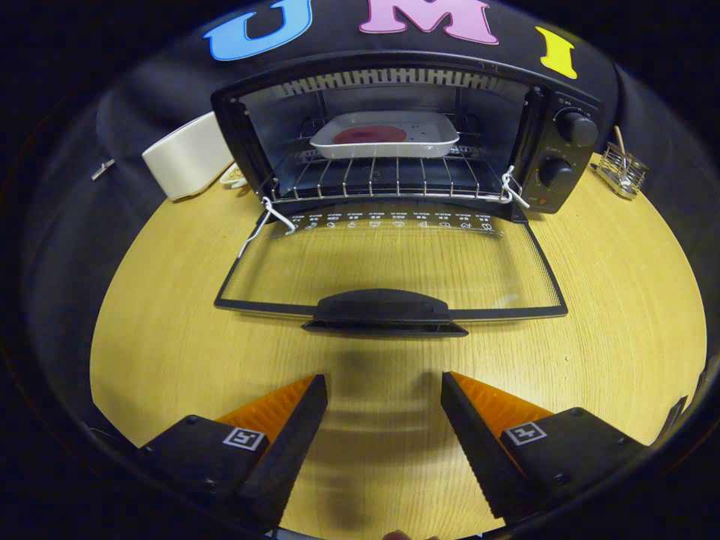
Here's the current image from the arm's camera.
Tell me which of the oven at (558, 149) and the tabletop at (183, 345) is more distant from the lens.

The tabletop

Has the tray at (384, 135) got more than 40 centimetres of space between it and the camera? Answer yes or no.

No

So how far away from us is the spot at pixel (363, 299) in this picture (cm)?

16.5 centimetres

How far does the camera sit from the door at (393, 262) (cm)?

21.1 centimetres

